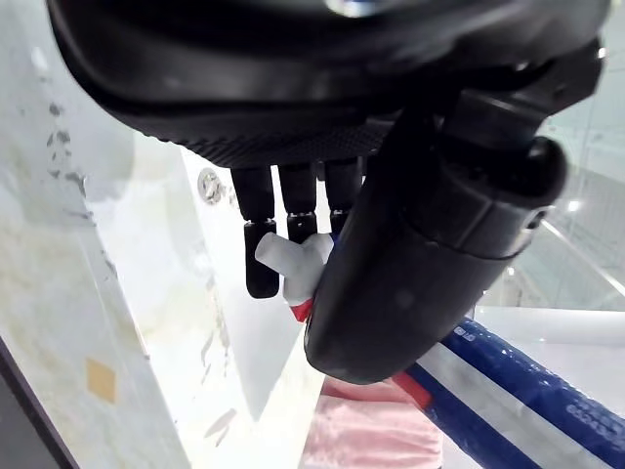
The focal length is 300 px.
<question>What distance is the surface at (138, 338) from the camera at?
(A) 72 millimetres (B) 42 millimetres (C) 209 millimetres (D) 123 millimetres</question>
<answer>C</answer>
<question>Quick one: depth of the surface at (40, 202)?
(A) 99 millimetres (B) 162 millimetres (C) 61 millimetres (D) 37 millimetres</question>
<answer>B</answer>
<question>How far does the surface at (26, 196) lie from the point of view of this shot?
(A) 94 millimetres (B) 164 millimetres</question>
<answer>B</answer>
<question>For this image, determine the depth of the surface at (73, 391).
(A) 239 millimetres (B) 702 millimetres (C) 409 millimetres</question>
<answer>A</answer>
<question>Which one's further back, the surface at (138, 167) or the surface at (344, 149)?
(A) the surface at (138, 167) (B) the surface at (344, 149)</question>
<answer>A</answer>
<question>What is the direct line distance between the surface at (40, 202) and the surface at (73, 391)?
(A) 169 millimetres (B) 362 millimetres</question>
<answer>A</answer>
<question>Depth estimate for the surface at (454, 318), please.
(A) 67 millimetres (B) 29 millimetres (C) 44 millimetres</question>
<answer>A</answer>
